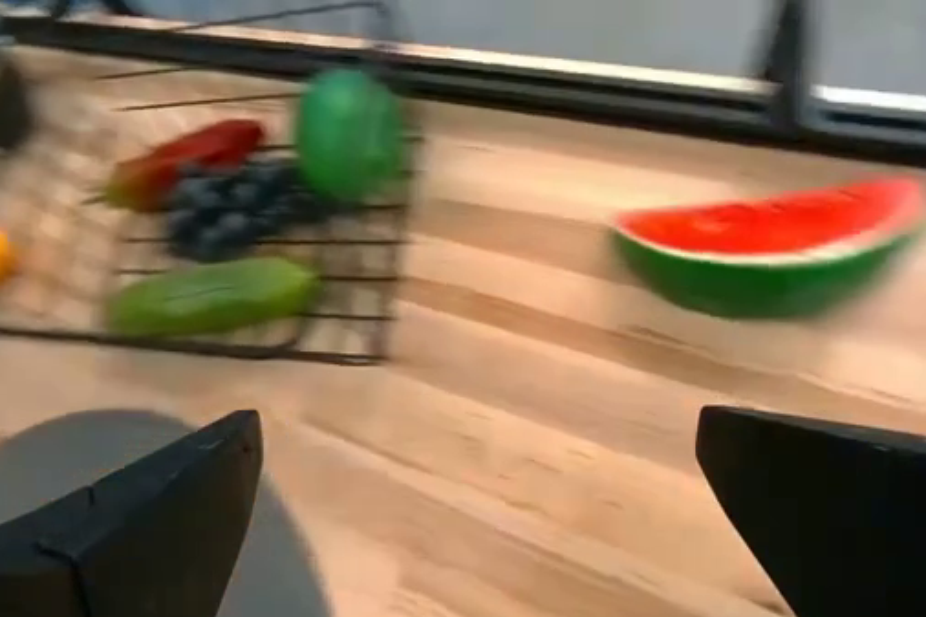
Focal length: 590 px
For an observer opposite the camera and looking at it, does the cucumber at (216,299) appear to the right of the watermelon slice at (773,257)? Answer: Yes.
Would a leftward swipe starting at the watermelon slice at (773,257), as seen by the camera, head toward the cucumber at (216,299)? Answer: Yes.
